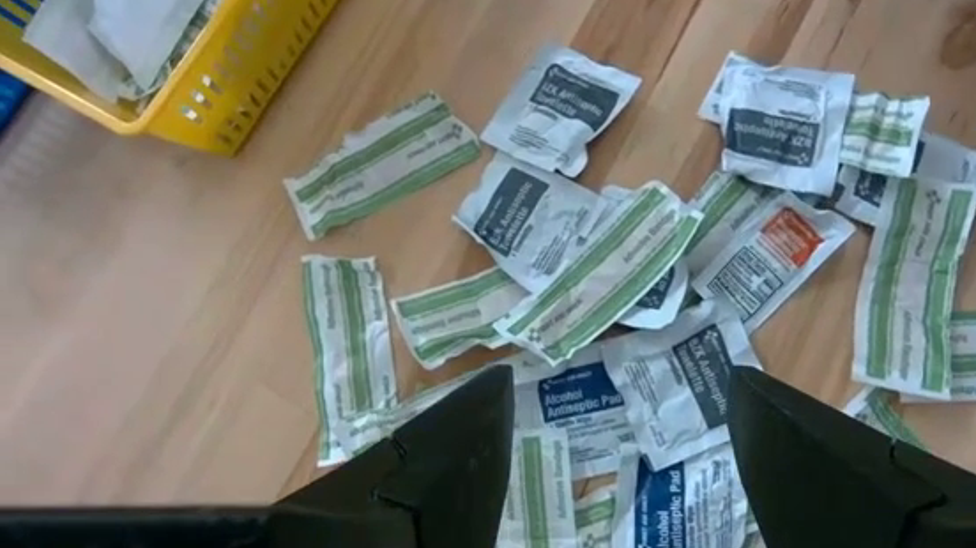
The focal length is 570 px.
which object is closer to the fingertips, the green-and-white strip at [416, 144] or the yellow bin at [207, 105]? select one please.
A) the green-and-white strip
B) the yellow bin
A
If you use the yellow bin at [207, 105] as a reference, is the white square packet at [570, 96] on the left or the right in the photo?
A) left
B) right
B
